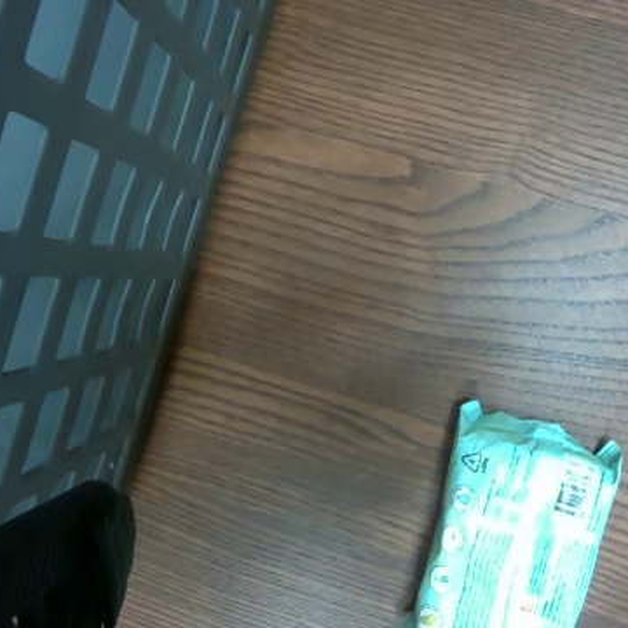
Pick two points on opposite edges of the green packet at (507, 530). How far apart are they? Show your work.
Physical size: about 7.2 cm
Edge pixels: (441, 513), (595, 553)
Apparent size = sqrt((595 - 441)^2 + (553 - 513)^2) = 159 px
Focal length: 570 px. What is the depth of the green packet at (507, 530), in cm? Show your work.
Distance = focal length * physical size / apparent size = 570 * 7.2 / 159 = 25.8 cm
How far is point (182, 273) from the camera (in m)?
0.263
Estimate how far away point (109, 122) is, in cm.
15.9
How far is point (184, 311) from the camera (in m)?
0.293
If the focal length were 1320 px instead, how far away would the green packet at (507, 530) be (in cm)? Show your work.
Distance = focal length * physical size / apparent size = 1320 * 7.2 / 159 = 59.8 cm
